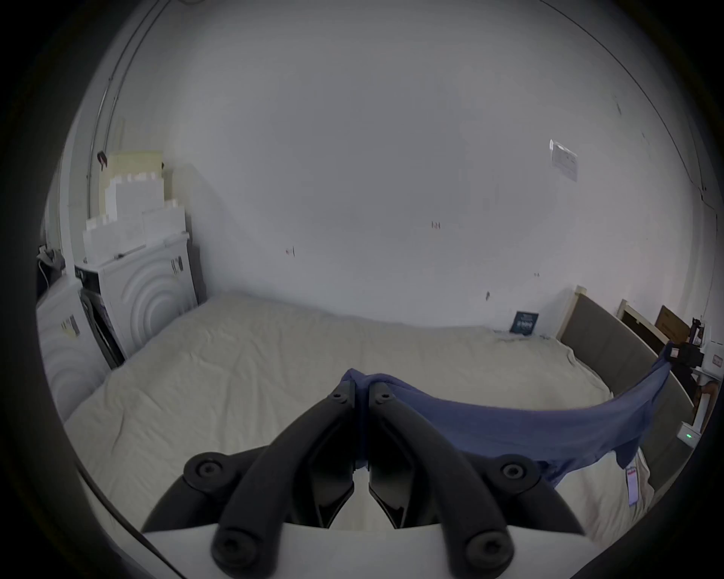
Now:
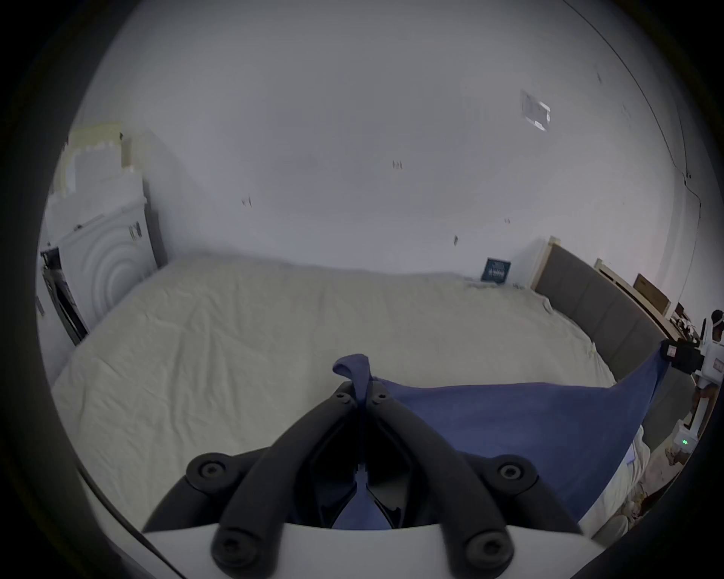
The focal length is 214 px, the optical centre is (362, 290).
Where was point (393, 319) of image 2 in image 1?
[426, 377]
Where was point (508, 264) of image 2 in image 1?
[536, 315]
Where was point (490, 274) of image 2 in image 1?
[519, 326]
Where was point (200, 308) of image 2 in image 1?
[245, 353]
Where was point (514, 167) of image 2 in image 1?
[544, 220]
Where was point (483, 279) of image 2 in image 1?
[512, 332]
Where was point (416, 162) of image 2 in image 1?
[452, 221]
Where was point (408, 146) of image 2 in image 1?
[445, 206]
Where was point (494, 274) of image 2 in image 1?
[522, 326]
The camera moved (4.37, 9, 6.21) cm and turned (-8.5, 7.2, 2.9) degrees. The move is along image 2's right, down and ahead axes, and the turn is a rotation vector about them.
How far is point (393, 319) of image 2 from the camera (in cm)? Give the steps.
Match in image 1: (426, 377)
Lens distortion: too large to triangulate
Estimated depth ≈ 65.4 cm
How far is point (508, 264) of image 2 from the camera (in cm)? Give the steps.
Match in image 1: (536, 315)
Lens distortion: too large to triangulate
Estimated depth ≈ 101.0 cm
